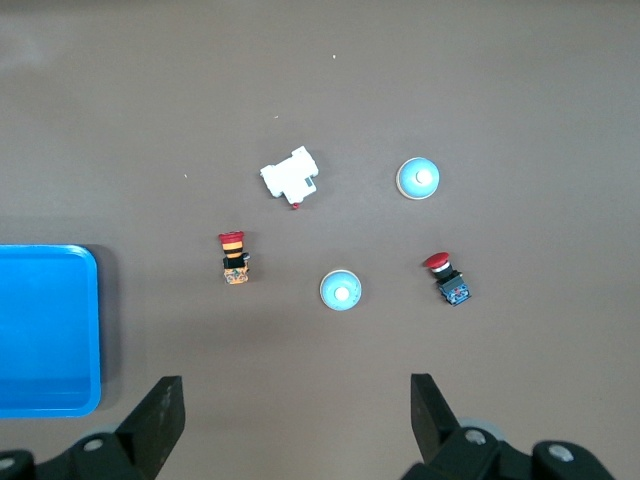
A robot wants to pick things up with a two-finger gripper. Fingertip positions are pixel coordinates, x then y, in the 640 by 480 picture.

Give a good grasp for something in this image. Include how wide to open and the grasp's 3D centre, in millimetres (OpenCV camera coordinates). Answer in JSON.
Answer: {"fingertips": [[406, 154], [425, 204]], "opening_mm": 81, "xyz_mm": [143, -95, 590]}

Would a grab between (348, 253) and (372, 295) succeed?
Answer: No

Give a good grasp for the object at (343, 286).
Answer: [[315, 297], [366, 280]]

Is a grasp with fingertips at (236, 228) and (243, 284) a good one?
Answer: Yes

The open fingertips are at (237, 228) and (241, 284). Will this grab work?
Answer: Yes

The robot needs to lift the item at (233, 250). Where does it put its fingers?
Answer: [[219, 258], [255, 255]]

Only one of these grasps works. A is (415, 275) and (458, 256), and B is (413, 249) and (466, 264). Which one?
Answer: A

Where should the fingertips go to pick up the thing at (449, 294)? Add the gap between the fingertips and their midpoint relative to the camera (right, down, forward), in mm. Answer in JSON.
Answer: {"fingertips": [[429, 287], [463, 268]], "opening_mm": 59, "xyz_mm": [193, 57, 602]}

